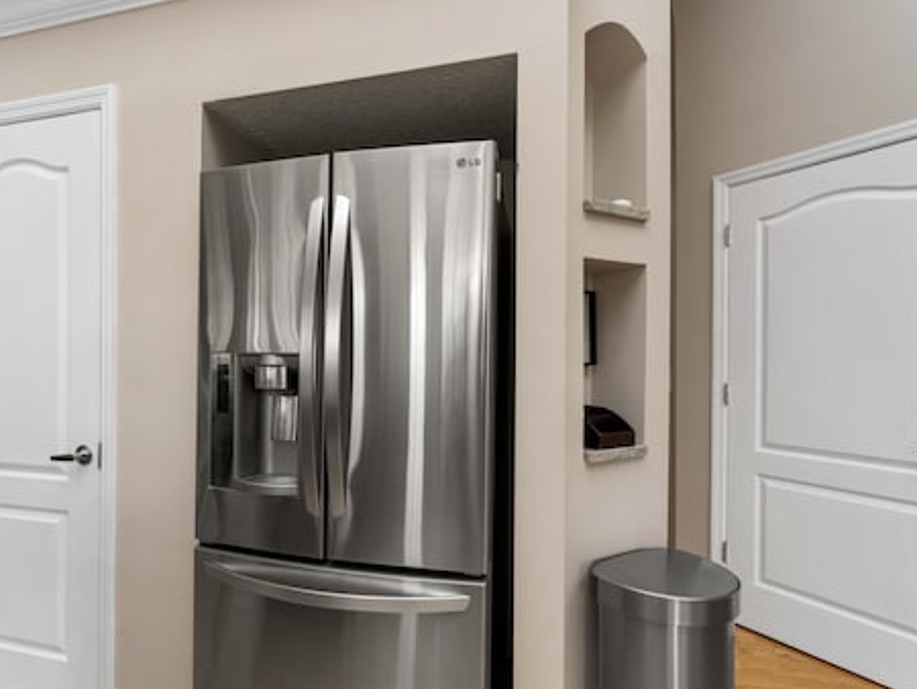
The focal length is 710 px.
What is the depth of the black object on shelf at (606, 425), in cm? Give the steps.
Edge pixels: (583, 432), (635, 432)
True size ~ 16.1 cm
Apparent size = 635 - 583 = 52 px
Distance from the camera = focal length * true size / apparent size = 710 * 16.1 / 52 = 219.8 cm
